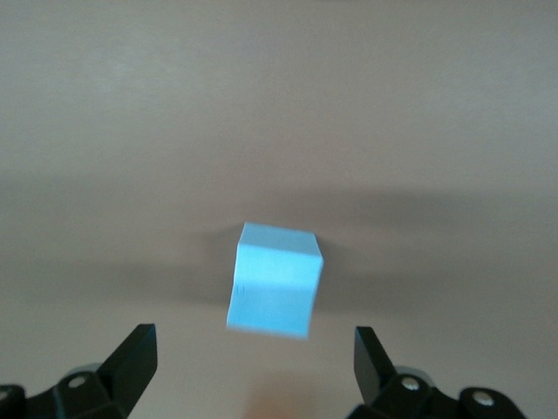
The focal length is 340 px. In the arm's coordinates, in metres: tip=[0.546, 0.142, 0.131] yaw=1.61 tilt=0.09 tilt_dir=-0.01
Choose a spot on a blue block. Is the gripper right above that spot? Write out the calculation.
Blue block: pixel (280, 261)
Where the gripper would land: (265, 275)
Gap right in the image ~ 0.011 m
Gap up in the image ~ 0.010 m
Image right, in the arm's axes = (cos(yaw), sin(yaw)) = (cos(1.61), sin(1.61)) = (-0.039, 0.999)
Image up, in the arm's axes = (-sin(yaw), cos(yaw)) = (-0.999, -0.039)
Move = gap right * image right + gap up * image up = 0.011 * (-0.039, 0.999) + 0.010 * (-0.999, -0.039) = (-0.010, 0.011) m
Goal = tip + move = (0.546, 0.142) + (-0.010, 0.011) = (0.536, 0.153) m
Length of the move = sqrt((-0.010)**2 + 0.011**2) = 0.015 m
Lined up (within 0.02 m)? 0.015 < 0.02, so yes
